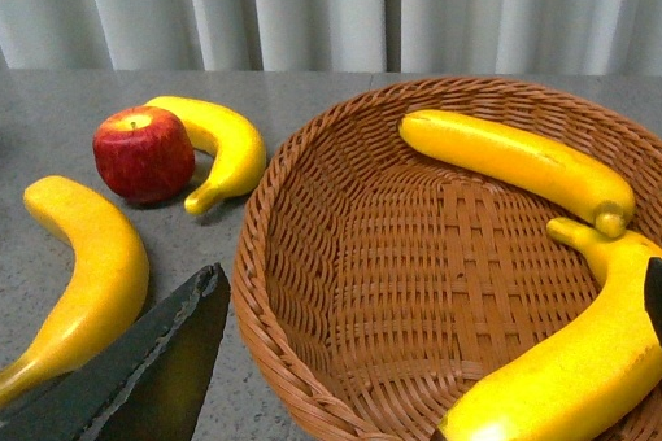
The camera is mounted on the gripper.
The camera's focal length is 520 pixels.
Operator: Is there more horizontal room between the apple and the left edge of the photo than between it and the right edge?
Robot: No
Operator: With sorted(objs, key=lambda o: o.x), would the apple appear after or before a detection at the image's centre column?
Robot: Before
